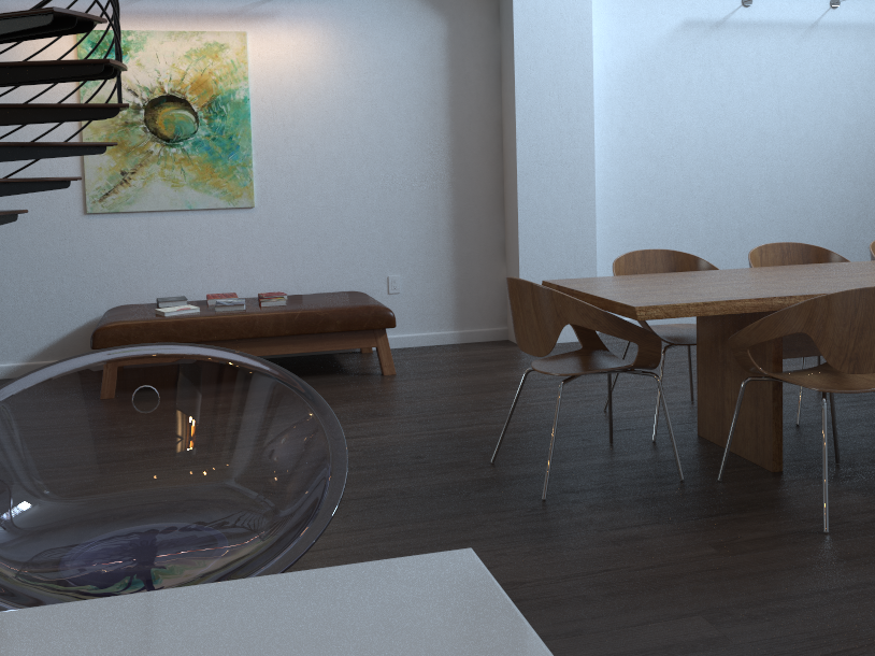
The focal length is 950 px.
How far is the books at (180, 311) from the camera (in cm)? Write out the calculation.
Opposite edges: (156, 312), (200, 308)
Actual size ≈ 27.1 cm
Size in the image = √((200 − 156)² + (312 − 308)²) = 44 px
Depth = focal length × actual size / size in the image = 950 × 27.1 / 44 = 585.1 cm
